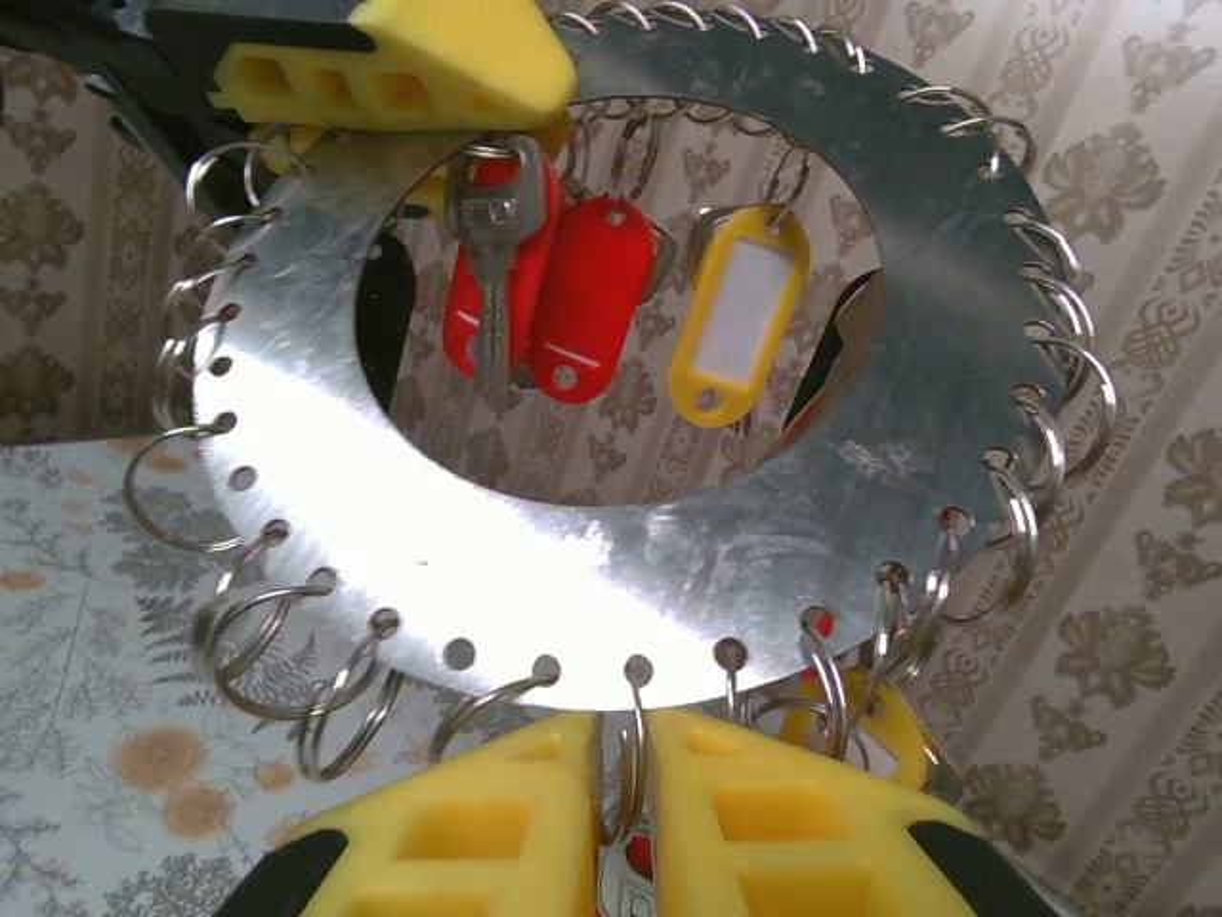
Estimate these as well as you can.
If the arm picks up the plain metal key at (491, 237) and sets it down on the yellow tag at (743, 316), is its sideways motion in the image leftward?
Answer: no
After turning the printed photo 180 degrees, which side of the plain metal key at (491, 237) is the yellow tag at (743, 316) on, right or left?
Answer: left
